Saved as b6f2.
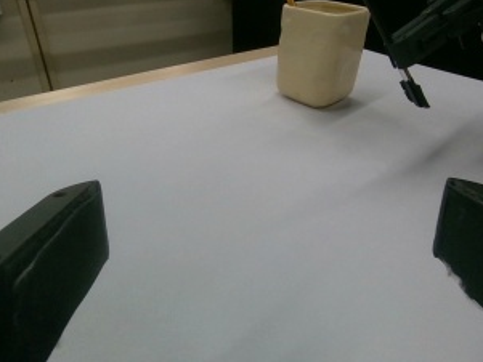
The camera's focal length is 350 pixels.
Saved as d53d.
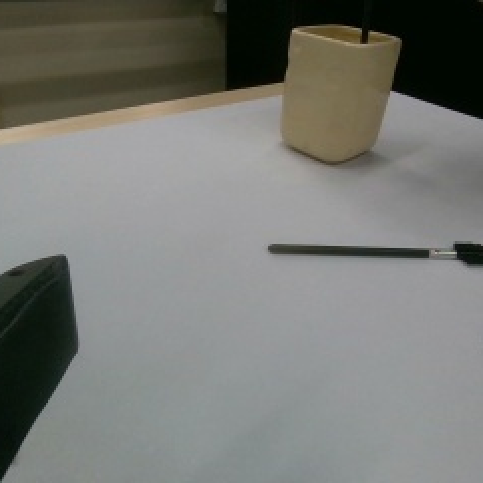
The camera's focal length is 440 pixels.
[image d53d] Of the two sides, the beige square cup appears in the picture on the right.
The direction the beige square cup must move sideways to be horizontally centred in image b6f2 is left.
